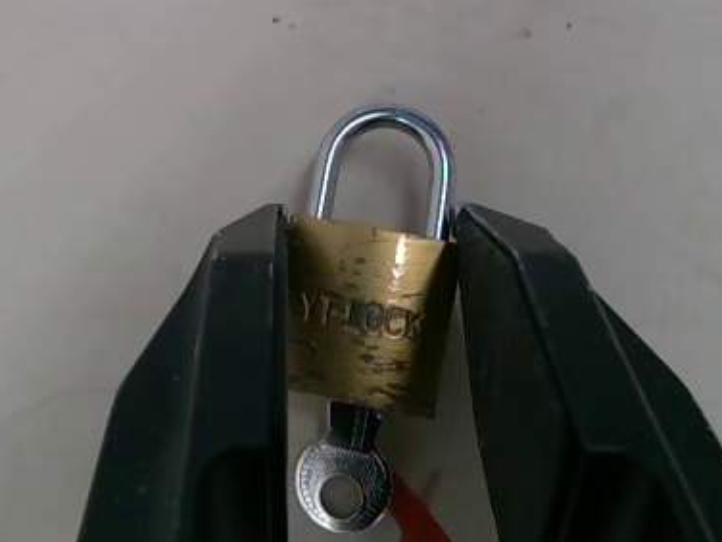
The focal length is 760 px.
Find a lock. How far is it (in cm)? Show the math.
Location: (369, 287)
Opposite edges: (372, 108), (372, 523)
Size in the image = 523 − 108 = 415 px
Actual size ≈ 5.4 cm
Distance = focal length × actual size / size in the image = 760 × 5.4 / 415 = 9.9 cm
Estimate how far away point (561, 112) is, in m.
0.107
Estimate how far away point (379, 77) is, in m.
0.112
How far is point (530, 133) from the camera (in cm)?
10.6
